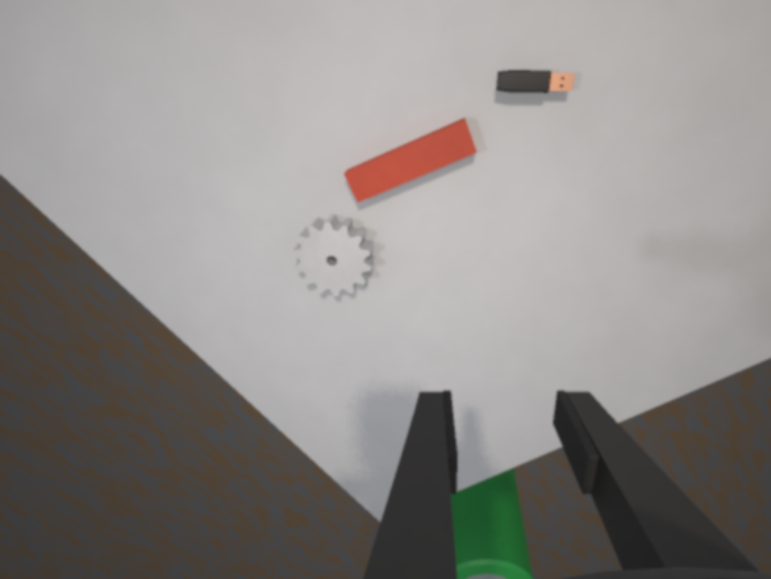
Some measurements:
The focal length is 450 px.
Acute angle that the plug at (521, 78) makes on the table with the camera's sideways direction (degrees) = 2
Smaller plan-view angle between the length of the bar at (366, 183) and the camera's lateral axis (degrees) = 25
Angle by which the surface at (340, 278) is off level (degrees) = 0
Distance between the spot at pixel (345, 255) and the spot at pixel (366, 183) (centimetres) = 4.5
